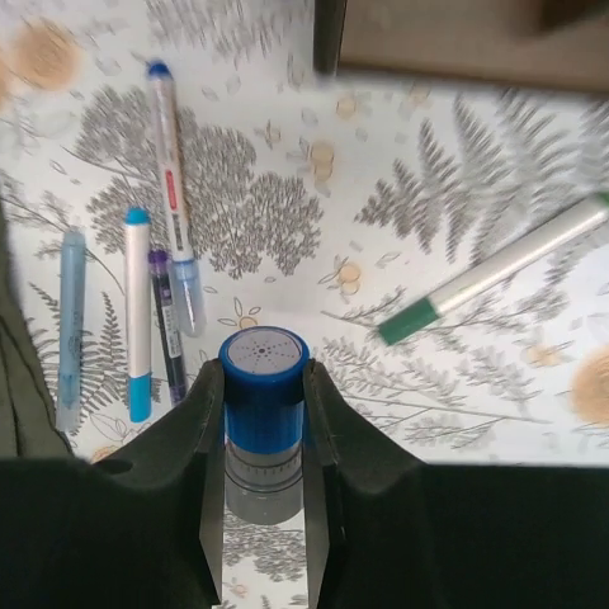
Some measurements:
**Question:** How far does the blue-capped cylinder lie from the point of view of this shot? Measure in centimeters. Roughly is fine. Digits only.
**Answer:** 14

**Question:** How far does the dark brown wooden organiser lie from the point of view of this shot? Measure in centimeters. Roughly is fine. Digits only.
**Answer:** 17

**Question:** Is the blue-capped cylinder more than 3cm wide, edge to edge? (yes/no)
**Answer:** no

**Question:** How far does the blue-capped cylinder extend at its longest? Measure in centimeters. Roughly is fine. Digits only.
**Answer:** 7

